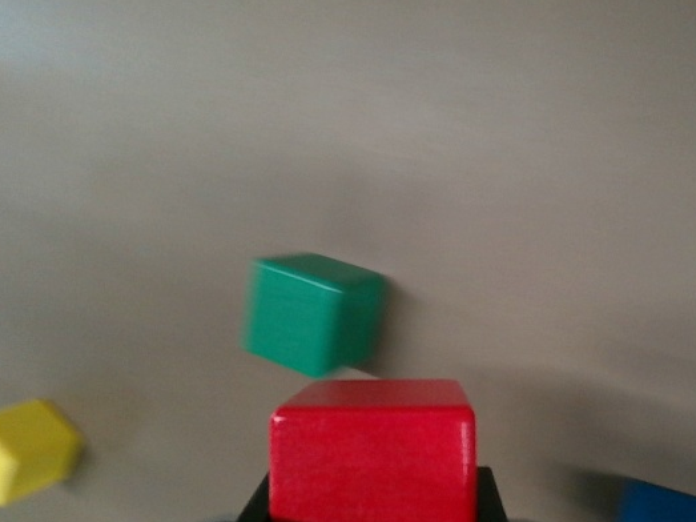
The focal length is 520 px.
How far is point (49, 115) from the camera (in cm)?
34.8
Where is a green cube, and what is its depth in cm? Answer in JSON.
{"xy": [313, 314], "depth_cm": 23.2}
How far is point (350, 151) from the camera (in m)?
0.268
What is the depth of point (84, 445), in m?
0.384
